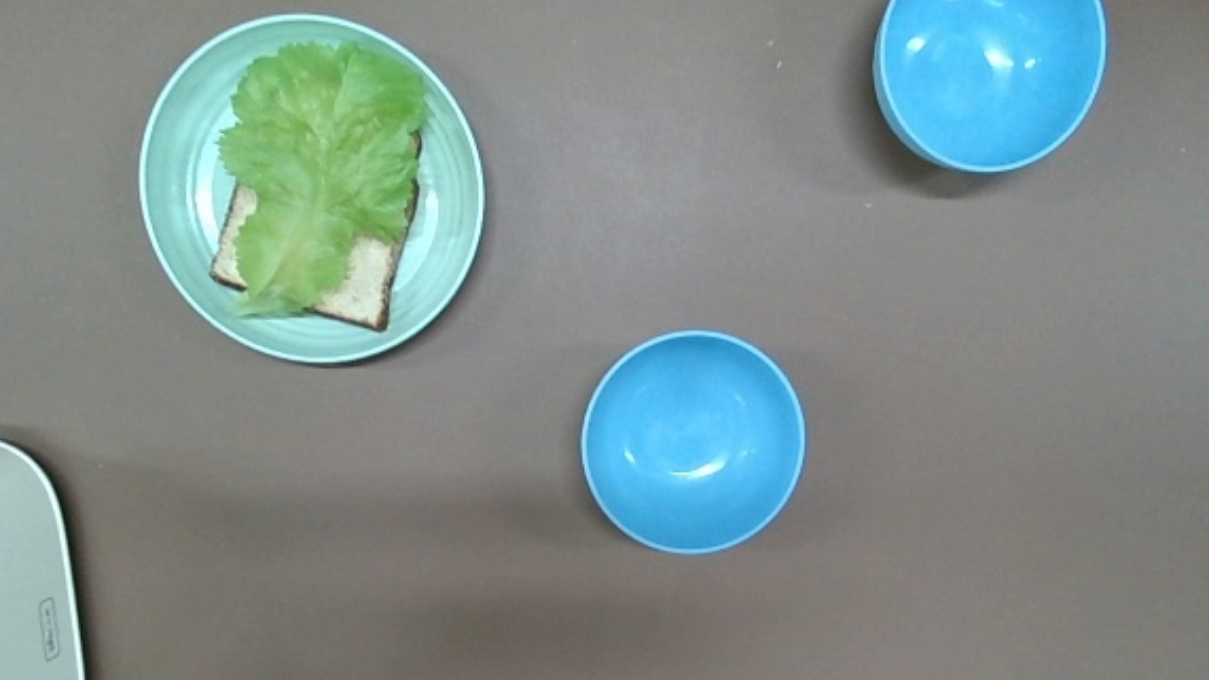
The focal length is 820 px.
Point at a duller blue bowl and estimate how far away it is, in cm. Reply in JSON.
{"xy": [691, 439], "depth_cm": 53.2}
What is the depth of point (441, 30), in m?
0.50
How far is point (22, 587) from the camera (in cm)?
47.0
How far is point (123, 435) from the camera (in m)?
0.52
